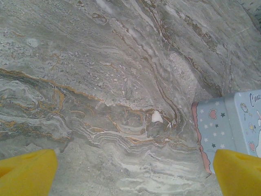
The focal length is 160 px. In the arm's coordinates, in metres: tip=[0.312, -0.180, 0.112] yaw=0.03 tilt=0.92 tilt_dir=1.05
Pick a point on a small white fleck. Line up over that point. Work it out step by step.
Small white fleck: at (157, 117)
Going straight down, the gripper lands at: (83, 153)
Offset right in the picture ≈ 0.105 m
Offset up in the picture ≈ 0.049 m
Picture right, in the arm's axes = (cos(yaw), sin(yaw)) = (cos(0.03), sin(0.03)) = (1.000, 0.030)
Picture up, in the arm's axes = (-sin(yaw), cos(yaw)) = (-0.030, 1.000)
Move = offset right · picture right + offset up · picture up = 0.105 · (1.000, 0.030) + 0.049 · (-0.030, 1.000) = (0.104, 0.052) m
Goal = tip + move = (0.312, -0.180) + (0.104, 0.052) = (0.416, -0.128) m
Length of the move = √(0.104² + 0.052²) = 0.116 m
Lined up before moving (within 0.02 m)? 0.116 ≥ 0.02, so no
